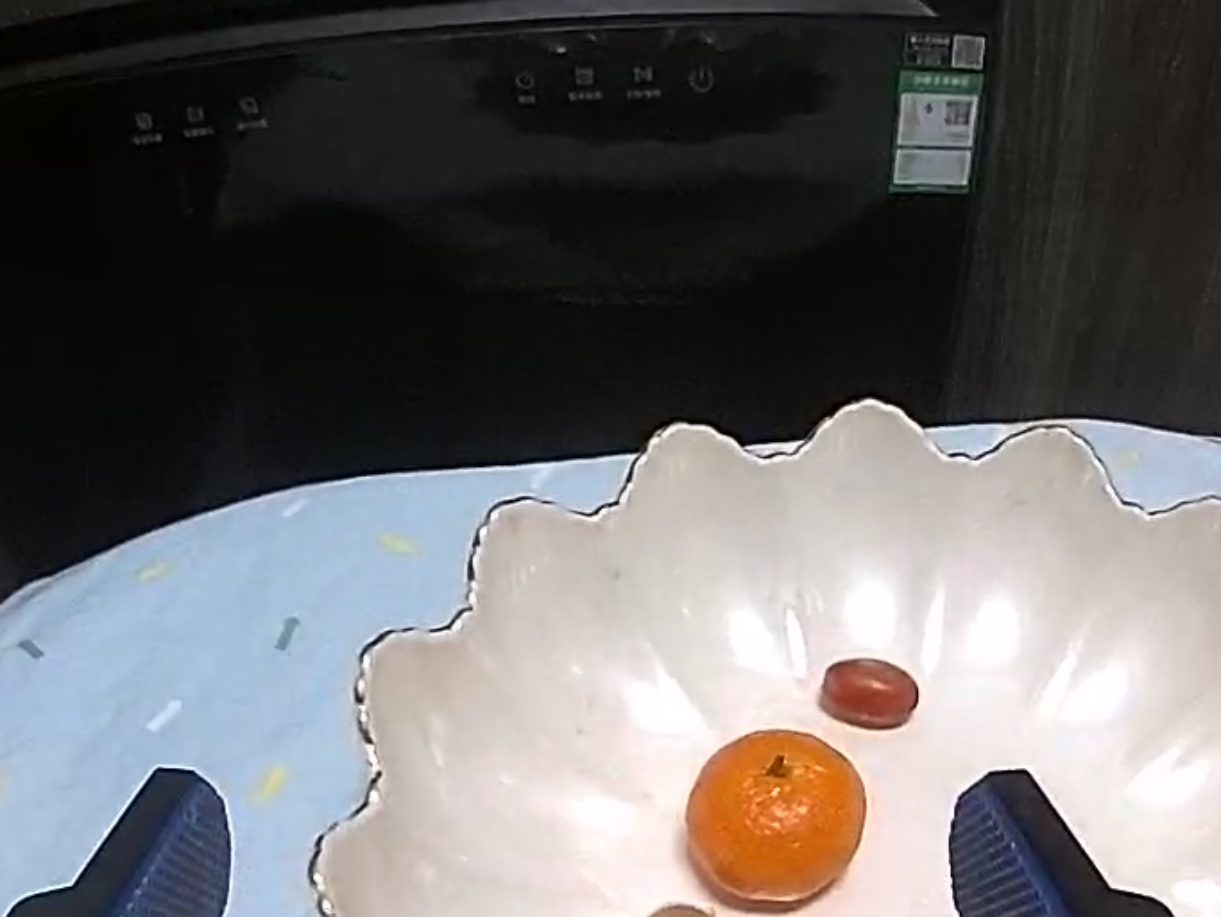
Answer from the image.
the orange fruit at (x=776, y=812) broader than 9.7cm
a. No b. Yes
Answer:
a
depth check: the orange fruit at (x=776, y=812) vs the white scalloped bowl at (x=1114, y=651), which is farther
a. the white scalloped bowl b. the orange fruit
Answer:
a
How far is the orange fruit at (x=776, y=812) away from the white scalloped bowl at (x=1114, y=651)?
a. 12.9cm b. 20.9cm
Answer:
a
